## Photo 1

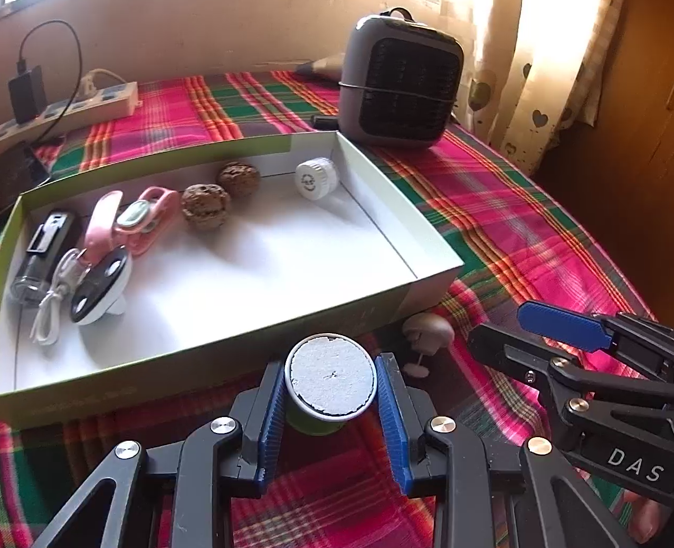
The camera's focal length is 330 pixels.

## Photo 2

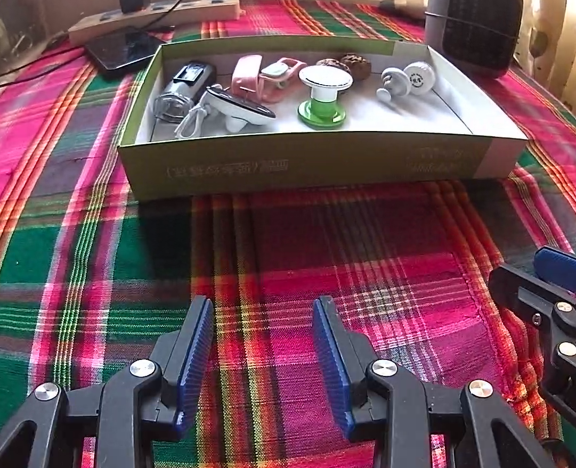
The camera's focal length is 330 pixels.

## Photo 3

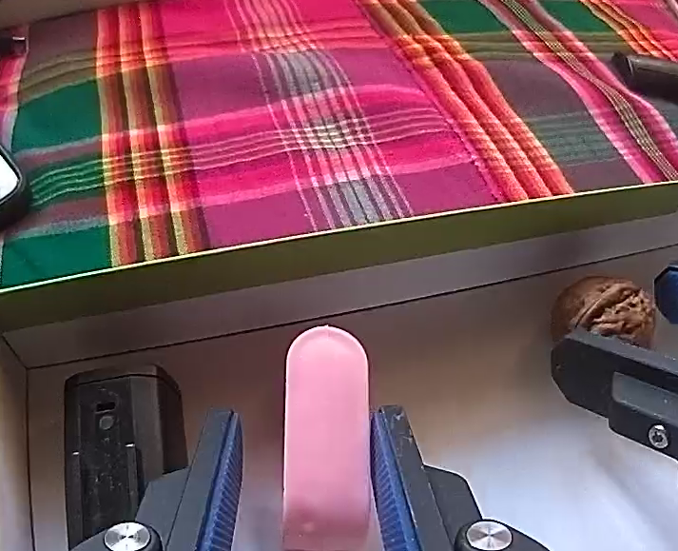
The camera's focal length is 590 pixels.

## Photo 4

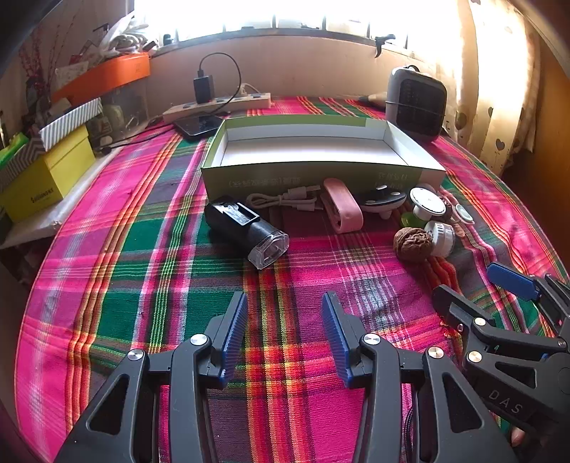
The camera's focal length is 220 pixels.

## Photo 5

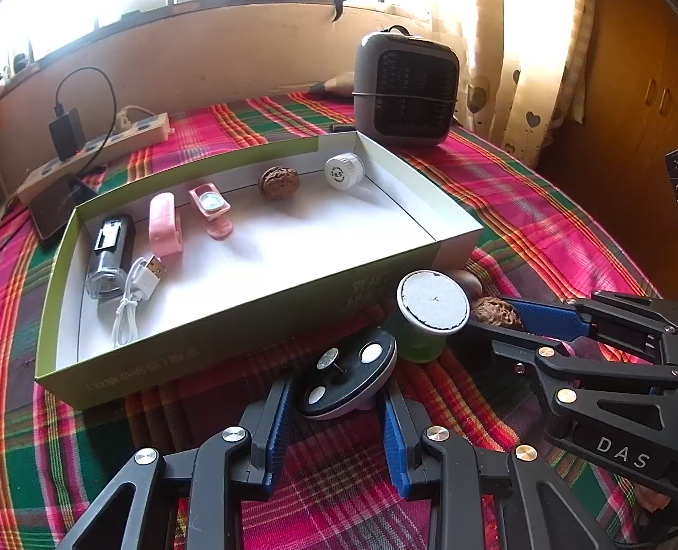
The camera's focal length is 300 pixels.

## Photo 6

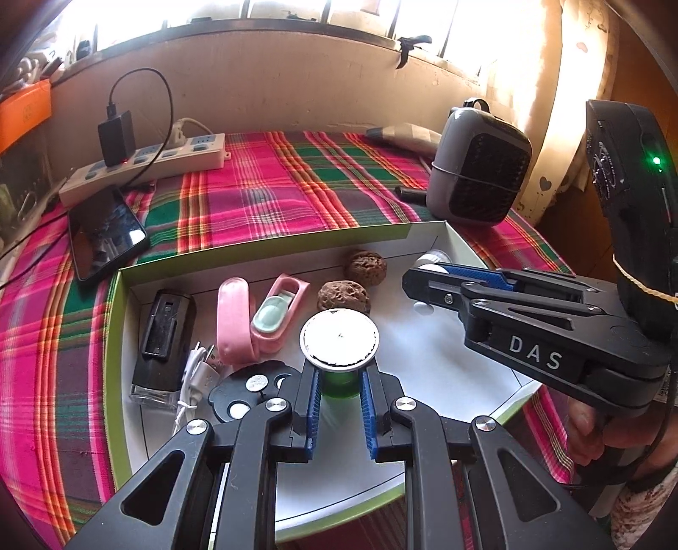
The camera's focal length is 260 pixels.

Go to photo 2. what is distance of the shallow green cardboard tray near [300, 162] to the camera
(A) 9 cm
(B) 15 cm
B
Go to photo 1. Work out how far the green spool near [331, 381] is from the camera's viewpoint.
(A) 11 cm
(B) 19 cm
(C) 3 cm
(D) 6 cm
A
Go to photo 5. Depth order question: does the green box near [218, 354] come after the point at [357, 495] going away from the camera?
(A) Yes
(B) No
A
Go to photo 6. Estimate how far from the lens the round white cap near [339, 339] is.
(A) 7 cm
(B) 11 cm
B
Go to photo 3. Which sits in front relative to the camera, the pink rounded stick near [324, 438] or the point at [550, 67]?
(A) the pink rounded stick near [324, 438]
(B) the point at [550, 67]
A
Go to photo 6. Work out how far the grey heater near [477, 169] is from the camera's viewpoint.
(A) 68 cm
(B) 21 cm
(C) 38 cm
B
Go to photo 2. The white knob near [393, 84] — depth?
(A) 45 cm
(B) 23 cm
B
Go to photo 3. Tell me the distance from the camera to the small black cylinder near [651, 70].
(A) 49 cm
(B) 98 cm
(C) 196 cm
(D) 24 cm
D
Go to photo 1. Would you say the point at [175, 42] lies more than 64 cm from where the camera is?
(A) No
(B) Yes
A
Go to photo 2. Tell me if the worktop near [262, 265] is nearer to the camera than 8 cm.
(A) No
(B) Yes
A
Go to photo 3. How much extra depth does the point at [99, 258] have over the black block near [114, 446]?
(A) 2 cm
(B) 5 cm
B
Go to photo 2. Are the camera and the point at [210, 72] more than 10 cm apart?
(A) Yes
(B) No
A
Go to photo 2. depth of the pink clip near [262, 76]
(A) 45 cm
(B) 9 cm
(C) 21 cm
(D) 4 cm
C
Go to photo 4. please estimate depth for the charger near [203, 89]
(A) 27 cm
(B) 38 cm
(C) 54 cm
B
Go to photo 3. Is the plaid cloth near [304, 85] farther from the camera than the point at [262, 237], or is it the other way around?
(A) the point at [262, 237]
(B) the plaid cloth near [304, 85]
B
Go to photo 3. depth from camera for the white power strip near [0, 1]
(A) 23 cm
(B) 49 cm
A
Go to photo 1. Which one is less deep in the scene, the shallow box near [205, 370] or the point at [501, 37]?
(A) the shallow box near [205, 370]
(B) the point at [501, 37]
A
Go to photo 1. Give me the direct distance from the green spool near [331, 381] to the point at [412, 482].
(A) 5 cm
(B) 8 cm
A
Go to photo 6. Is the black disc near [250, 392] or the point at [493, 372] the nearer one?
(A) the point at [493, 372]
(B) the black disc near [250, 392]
B
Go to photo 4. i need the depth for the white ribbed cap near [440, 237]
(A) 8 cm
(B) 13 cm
B
